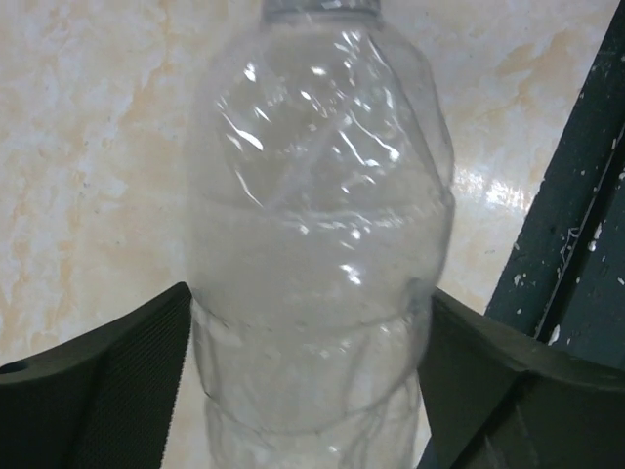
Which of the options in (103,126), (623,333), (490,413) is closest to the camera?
(490,413)

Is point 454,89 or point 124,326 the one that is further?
point 454,89

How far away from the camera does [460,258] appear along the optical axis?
0.258m

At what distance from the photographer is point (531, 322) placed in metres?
0.262

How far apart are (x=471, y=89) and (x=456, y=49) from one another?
2.8cm

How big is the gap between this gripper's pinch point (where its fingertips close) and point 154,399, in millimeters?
60

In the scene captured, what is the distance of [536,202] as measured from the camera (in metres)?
0.263

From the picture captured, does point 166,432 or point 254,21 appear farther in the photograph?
point 254,21

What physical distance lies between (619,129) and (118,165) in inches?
12.58

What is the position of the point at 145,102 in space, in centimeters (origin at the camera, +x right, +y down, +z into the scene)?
(-11.1, -8.8, 27.5)

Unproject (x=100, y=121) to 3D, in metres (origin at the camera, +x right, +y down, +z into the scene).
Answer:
(-0.142, -0.075, 0.276)

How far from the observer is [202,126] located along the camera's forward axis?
0.272m

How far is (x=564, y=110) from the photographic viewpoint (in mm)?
263

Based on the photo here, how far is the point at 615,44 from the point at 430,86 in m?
0.123

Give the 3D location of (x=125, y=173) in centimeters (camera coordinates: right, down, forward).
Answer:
(-12.3, -4.0, 27.2)

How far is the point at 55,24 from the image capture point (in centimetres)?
28.3

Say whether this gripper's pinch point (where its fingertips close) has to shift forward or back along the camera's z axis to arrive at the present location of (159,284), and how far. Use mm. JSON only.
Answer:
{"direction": "forward", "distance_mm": 116}

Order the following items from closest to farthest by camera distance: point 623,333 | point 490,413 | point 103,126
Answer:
point 490,413
point 623,333
point 103,126

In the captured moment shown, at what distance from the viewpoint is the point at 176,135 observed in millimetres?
273

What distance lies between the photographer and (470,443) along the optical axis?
9.8 centimetres

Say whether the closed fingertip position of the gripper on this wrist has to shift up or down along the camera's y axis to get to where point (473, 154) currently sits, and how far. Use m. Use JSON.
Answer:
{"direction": "up", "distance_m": 0.069}

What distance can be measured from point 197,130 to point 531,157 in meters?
0.211

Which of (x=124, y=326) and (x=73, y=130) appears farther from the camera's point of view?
(x=73, y=130)

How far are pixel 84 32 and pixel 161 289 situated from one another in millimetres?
184

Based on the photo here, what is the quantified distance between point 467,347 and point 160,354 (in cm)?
7.8

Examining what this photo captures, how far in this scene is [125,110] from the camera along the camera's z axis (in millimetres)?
276

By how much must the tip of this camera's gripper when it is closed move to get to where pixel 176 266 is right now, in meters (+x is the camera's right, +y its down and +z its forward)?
(-0.083, 0.001, 0.117)
